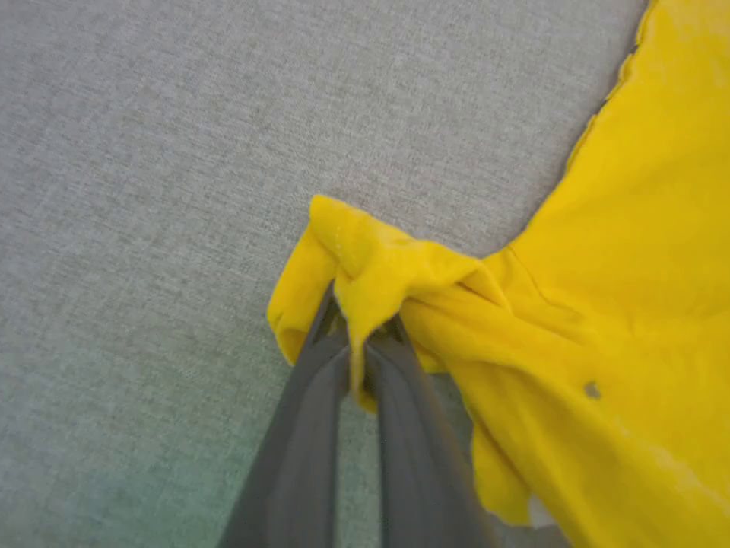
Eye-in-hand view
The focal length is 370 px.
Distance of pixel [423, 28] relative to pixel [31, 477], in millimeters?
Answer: Estimated: 197 millimeters.
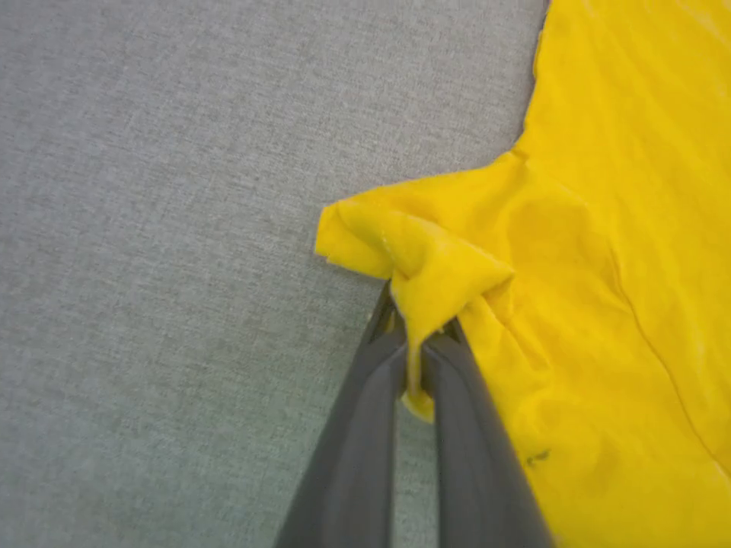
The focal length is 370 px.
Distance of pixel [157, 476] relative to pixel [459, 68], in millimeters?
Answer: Estimated: 184 millimeters.
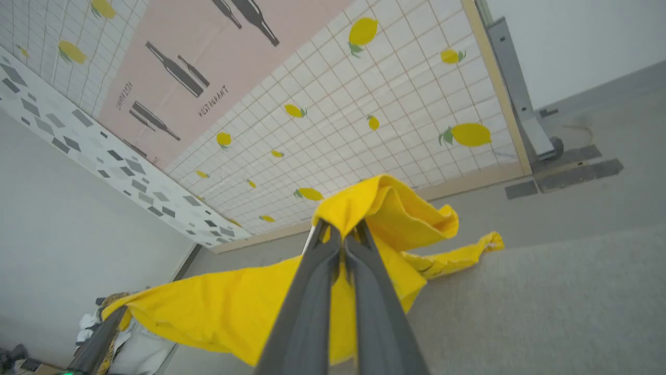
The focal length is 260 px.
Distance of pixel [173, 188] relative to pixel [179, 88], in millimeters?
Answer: Estimated: 620 millimeters.
